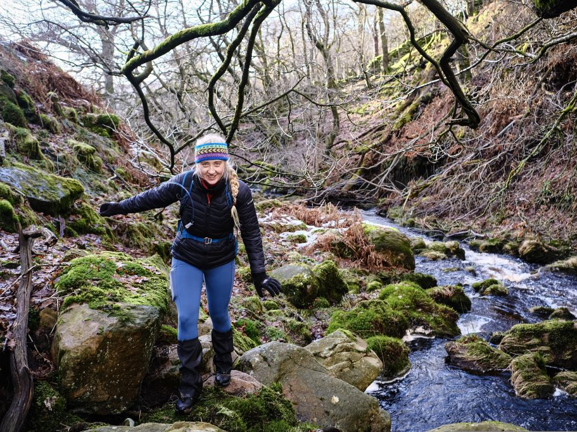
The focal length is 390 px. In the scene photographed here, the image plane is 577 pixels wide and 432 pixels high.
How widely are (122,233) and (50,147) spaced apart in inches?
108

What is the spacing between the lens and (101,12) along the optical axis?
16.8 ft

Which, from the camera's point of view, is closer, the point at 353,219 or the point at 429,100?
the point at 353,219

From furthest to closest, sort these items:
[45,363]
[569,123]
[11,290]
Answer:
1. [569,123]
2. [11,290]
3. [45,363]

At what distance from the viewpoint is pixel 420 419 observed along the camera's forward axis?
4472 mm

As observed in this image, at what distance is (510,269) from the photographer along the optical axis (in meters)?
9.41

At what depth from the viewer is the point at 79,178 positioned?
7.78 metres

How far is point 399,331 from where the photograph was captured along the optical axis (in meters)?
6.27

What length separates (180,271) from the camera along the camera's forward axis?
3.17m

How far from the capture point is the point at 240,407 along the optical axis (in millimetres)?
3141

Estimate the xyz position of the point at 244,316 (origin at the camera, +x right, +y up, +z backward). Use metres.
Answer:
(-0.63, -1.45, -5.62)

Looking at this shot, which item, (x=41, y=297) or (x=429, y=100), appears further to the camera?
(x=429, y=100)

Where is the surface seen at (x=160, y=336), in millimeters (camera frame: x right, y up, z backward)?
(-1233, -1162, -3786)

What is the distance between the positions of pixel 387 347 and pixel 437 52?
17.2m

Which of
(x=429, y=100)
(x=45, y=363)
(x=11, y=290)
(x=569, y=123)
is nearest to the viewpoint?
(x=45, y=363)

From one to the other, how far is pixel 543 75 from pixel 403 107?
6.43 metres

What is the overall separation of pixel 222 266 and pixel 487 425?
8.18 ft

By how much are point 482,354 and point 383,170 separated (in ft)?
34.7

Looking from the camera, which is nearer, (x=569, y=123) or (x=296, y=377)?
(x=296, y=377)

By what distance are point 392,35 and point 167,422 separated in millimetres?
29029

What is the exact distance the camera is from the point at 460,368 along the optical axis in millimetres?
5396

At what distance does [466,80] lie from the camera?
1431cm

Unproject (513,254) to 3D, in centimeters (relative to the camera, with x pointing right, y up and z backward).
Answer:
(596, -102, -1024)
